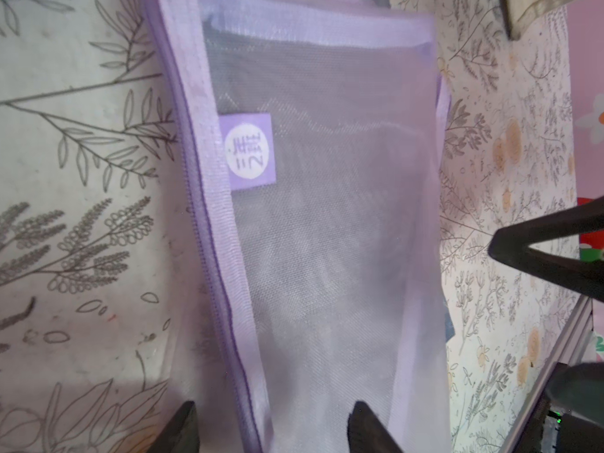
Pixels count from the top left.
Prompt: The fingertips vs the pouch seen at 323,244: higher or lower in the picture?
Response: Lower

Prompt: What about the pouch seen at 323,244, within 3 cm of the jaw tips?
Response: No

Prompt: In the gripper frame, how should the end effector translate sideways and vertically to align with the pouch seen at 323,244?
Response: 1.7 cm to the right / 3.5 cm up

